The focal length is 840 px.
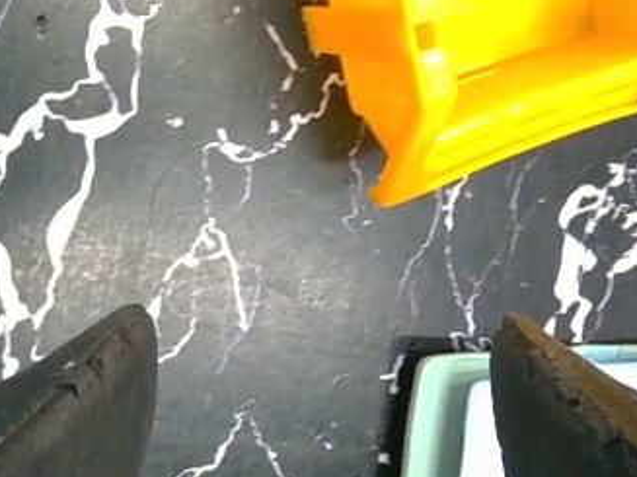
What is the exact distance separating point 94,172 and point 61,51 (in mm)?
37

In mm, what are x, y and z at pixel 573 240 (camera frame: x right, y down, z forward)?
(101, 1, 332)

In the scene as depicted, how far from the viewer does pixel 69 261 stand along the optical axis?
0.262 meters

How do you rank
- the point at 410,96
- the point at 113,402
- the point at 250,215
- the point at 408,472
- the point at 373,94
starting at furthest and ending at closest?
the point at 408,472
the point at 250,215
the point at 373,94
the point at 410,96
the point at 113,402

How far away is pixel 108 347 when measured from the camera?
124 millimetres

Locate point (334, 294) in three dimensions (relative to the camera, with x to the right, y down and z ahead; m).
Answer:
(0.006, 0.020, 0.298)

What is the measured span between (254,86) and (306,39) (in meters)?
0.023

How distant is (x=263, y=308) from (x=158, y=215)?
50 mm

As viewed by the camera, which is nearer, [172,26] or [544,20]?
[172,26]

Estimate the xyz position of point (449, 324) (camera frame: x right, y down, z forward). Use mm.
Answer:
(50, 32, 319)

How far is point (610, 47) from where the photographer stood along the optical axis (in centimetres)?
28.5

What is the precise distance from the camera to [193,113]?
26.5cm

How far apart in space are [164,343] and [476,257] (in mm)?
119

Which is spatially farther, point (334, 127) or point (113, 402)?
point (334, 127)

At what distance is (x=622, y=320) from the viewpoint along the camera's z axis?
35.2 centimetres

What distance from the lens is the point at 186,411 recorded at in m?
0.288

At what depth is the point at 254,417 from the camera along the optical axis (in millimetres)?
299

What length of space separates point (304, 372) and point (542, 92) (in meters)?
0.126

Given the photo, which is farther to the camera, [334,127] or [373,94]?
[334,127]

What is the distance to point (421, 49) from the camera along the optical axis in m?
0.205

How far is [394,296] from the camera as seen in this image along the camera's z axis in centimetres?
30.8

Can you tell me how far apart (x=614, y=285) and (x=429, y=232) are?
0.093 m

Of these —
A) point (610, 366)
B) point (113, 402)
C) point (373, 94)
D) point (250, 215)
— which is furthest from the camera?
point (610, 366)
